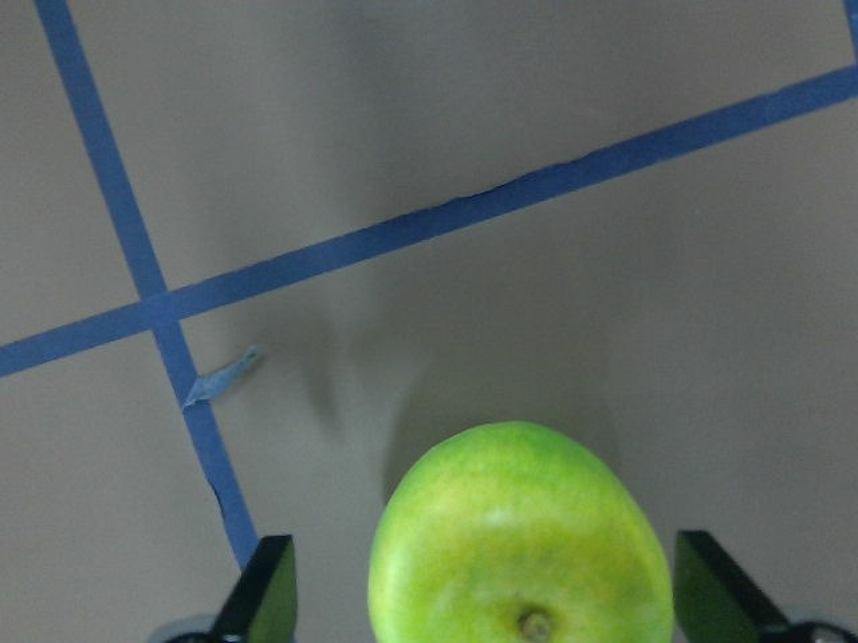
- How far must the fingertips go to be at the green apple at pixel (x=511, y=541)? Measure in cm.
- 1.4 centimeters
